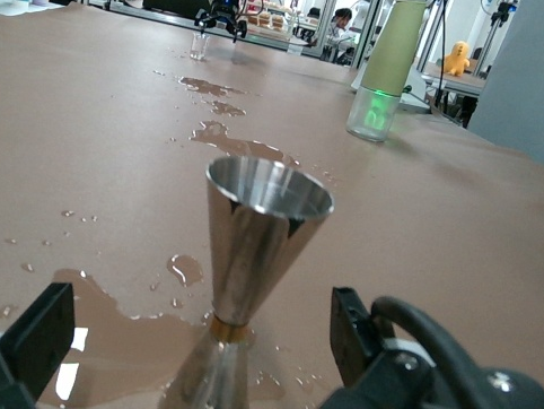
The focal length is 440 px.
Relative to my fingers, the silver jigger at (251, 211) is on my right.
